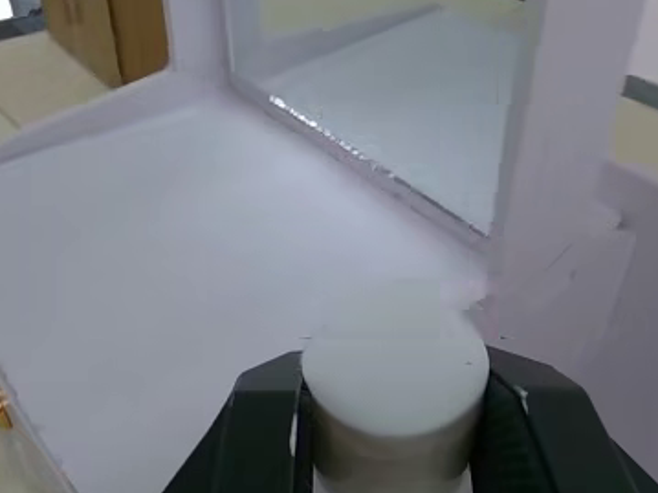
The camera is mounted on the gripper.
Distance from camera to point (329, 143): does it exceed 39cm? (Y/N)
N
What's the straight distance from point (43, 356) over to point (263, 376), in centimeters? Just the number.
12
distance camera point (43, 356)
I need it in centimeters. Just the number.
18
the depth at point (198, 2), in centimeters? Just the number.
26
